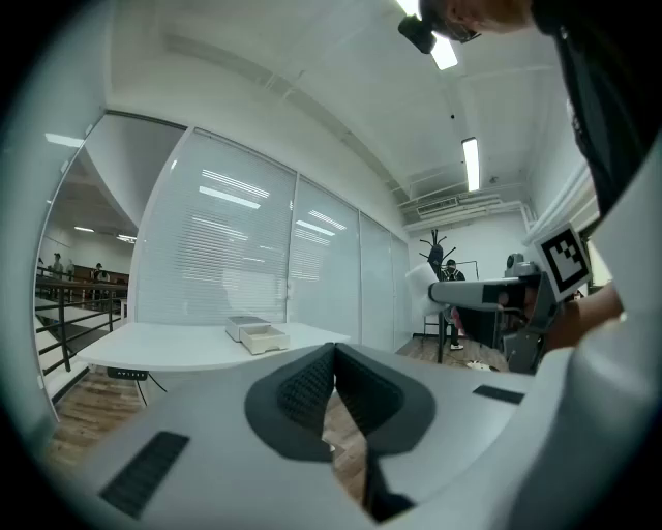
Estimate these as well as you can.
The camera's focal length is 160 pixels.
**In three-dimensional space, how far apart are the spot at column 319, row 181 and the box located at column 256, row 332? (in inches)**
About 65.8 in apart.

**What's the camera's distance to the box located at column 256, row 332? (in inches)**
Around 28.7 in.

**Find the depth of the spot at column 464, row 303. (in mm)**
I'd say 125 mm.

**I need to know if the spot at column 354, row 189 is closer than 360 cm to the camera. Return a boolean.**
True

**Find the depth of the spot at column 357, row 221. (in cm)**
Its depth is about 220.5 cm.

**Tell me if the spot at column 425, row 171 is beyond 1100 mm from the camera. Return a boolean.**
True

